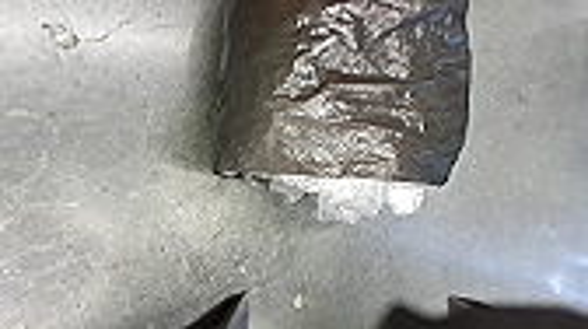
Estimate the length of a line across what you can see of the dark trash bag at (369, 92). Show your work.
Physical span ≈ 26.7 cm
Opposite edges: (222, 92), (467, 92)
Span in the image = 467 - 222 = 245 px
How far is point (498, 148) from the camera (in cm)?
81.2
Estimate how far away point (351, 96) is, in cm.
29.2
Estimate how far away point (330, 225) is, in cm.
51.4
